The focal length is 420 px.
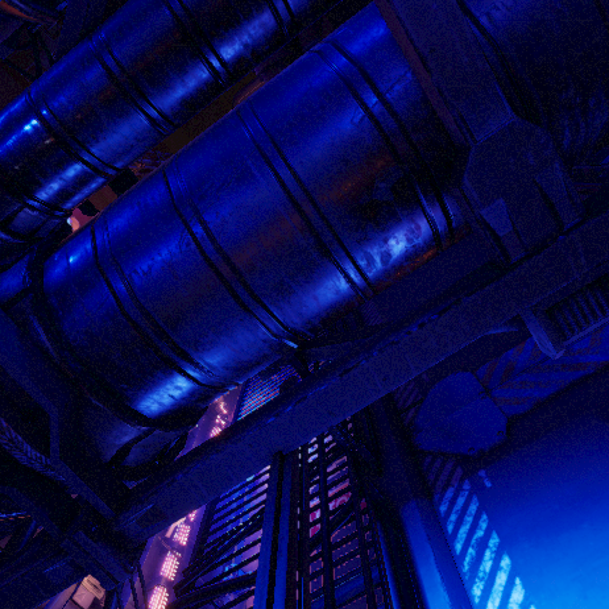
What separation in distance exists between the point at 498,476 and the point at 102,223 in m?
2.94

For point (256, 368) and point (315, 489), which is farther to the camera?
point (315, 489)

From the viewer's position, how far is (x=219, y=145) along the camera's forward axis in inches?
81.1

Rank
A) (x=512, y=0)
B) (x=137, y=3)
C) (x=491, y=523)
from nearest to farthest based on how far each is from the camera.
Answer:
(x=512, y=0) < (x=137, y=3) < (x=491, y=523)

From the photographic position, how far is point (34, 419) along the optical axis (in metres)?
2.14

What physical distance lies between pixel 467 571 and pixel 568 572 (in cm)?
55

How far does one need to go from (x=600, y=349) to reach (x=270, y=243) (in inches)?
110

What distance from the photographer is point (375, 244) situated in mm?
2027

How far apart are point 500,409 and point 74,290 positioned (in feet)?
10.1

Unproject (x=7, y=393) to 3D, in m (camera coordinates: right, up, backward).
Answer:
(-1.43, -0.42, -2.06)

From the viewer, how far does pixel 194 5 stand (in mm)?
2305

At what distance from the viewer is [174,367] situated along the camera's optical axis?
2.19 meters

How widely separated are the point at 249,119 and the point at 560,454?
2.77m

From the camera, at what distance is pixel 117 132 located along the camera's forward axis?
2.58 meters

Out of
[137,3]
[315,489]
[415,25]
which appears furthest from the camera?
[315,489]

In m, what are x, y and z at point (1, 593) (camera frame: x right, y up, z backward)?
(-1.55, -1.48, -2.23)

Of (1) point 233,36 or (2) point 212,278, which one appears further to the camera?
(1) point 233,36

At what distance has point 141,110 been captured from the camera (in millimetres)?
2533

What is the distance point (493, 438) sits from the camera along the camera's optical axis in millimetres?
3128

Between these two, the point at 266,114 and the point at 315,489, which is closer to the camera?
the point at 266,114

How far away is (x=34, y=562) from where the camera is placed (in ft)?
7.32

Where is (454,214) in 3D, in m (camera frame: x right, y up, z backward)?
(0.73, 0.44, -2.03)

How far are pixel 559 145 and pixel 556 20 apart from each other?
0.52 metres
